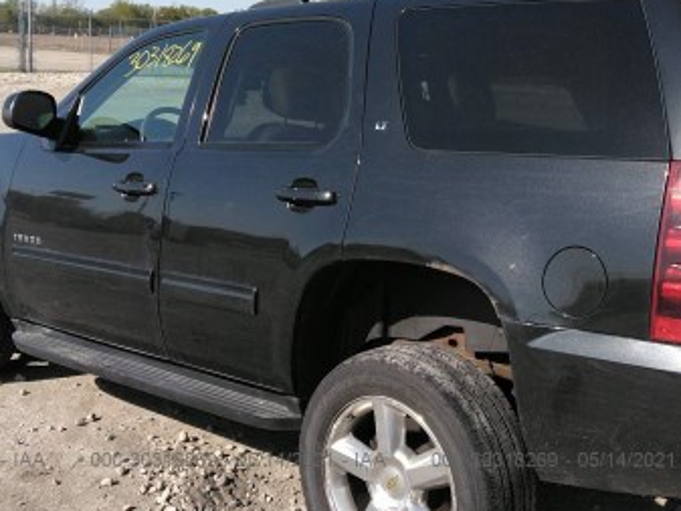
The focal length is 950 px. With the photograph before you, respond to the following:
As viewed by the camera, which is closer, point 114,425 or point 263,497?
point 263,497

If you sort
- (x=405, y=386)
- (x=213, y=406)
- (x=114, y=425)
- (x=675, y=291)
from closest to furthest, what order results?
(x=675, y=291), (x=405, y=386), (x=213, y=406), (x=114, y=425)

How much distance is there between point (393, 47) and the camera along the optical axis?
3214 millimetres

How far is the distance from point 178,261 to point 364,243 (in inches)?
37.2

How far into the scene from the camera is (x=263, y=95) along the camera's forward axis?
3.64 m

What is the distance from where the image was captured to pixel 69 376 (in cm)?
504

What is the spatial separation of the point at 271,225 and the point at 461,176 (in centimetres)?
77

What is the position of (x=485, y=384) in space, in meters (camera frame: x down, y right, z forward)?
(0.39, 0.44, 2.84)

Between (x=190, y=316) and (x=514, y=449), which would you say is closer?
(x=514, y=449)

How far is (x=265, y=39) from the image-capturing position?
146 inches

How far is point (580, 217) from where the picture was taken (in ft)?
8.39

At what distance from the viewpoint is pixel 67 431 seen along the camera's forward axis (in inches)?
171

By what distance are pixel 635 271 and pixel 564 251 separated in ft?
0.67

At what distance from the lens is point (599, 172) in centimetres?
256

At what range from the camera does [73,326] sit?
14.1 ft

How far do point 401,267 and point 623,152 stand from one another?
879 mm

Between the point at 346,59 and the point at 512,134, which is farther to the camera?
the point at 346,59

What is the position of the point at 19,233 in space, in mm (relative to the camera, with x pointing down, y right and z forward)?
(-106, -1469, 4495)

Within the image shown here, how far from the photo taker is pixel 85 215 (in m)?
4.09

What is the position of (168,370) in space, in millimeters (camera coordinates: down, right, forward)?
(454, -675, 3852)

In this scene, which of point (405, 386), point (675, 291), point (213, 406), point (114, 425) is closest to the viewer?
point (675, 291)

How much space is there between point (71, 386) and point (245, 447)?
1.19 meters

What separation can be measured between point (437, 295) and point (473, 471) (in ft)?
2.27
